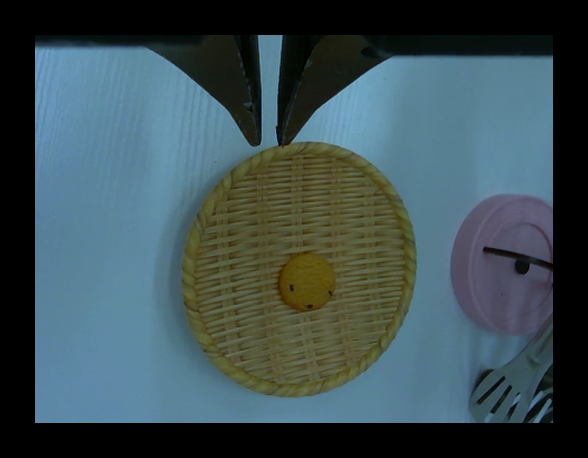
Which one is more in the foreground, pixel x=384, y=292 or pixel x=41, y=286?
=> pixel x=41, y=286
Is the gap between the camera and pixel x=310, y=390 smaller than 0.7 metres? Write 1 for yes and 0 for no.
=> 1
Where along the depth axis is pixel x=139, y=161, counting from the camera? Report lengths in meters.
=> 0.275 metres
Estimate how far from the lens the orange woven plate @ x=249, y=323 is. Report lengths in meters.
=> 0.302 metres
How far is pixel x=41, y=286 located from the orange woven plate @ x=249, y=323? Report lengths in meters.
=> 0.135 metres
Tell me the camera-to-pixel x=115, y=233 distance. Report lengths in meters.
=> 0.274 metres
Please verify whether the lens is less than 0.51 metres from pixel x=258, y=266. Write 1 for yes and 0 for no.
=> 1
